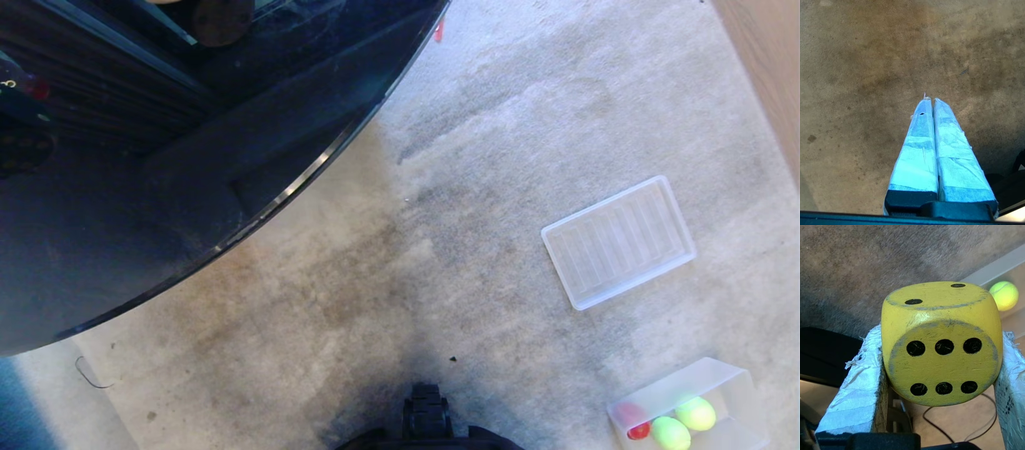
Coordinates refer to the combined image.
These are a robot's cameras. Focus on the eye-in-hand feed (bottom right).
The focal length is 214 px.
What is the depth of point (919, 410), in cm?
75.1
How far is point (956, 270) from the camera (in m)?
0.469
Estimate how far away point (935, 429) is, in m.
0.838
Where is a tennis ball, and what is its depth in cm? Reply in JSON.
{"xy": [1004, 295], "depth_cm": 47.8}
